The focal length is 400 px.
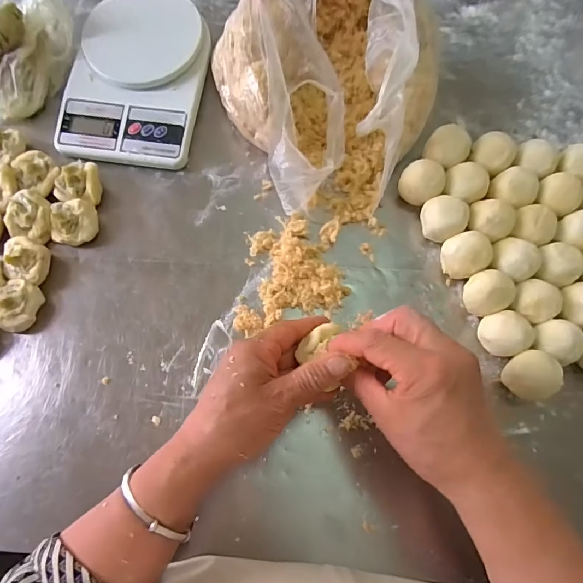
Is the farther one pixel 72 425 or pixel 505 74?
pixel 505 74

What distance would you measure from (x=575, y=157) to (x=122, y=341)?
48.7 centimetres

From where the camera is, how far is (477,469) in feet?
0.829

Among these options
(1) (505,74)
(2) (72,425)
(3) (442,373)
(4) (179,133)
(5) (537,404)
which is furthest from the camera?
(1) (505,74)

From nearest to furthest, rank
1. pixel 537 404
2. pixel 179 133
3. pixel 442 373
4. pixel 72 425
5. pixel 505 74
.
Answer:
1. pixel 442 373
2. pixel 72 425
3. pixel 537 404
4. pixel 179 133
5. pixel 505 74

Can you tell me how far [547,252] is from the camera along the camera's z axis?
414 millimetres

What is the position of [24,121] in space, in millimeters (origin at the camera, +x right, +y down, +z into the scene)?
(-313, -196, 469)

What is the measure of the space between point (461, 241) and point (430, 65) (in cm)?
18.8

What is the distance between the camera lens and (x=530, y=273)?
40.6 centimetres

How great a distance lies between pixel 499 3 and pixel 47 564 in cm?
74.4

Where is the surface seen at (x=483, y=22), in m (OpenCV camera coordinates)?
(0.228, -0.319, 0.549)

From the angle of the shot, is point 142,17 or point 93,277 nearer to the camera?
point 93,277

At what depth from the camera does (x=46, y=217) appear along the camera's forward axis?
41.0 centimetres

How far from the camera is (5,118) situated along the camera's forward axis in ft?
1.484

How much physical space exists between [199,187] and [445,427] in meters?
0.348

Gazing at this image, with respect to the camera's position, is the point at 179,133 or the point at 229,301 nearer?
the point at 229,301

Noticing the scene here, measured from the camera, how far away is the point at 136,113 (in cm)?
46.2

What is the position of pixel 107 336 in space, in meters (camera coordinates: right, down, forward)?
(-0.189, 0.048, 0.394)

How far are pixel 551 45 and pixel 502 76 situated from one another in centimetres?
7.0

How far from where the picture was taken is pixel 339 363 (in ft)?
0.967

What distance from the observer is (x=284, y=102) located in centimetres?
40.8

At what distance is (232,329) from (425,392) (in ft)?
0.674

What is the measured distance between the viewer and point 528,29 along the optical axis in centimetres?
54.5
